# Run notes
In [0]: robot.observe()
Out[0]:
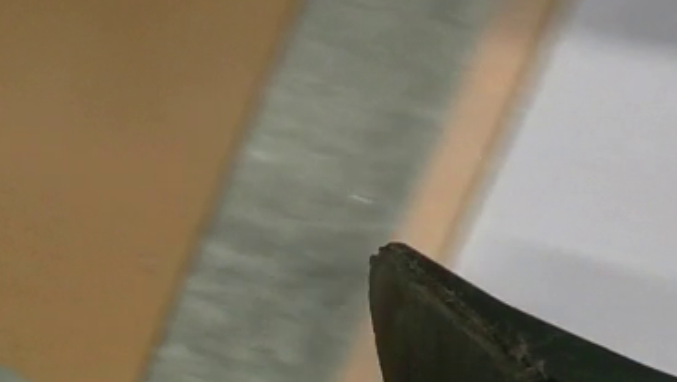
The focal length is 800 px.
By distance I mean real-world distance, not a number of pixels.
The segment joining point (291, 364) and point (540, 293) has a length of 9.0 centimeters.
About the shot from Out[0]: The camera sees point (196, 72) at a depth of 25.0 centimeters.
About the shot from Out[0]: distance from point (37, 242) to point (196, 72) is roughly 9.9 centimeters
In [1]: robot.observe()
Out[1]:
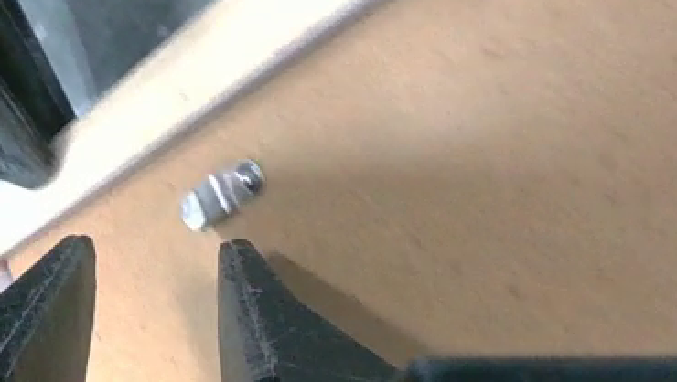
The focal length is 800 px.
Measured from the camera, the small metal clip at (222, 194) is 15.8 centimeters away.
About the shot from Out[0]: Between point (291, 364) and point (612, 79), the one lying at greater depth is point (291, 364).
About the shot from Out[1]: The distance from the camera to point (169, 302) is 17.5 centimeters.
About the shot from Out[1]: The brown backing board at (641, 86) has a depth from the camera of 11.8 centimeters.
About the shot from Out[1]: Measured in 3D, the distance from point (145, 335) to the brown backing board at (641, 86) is 11.8 centimeters.
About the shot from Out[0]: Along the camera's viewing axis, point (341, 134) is 25.5 centimeters out.
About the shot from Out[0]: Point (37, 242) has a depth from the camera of 29.0 centimeters.
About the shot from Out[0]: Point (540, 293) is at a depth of 26.7 centimeters.
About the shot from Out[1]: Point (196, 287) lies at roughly 16.7 centimeters from the camera.
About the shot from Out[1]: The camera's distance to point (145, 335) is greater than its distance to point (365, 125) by 4.2 centimeters.
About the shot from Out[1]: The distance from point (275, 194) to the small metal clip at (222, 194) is 1.2 centimeters.
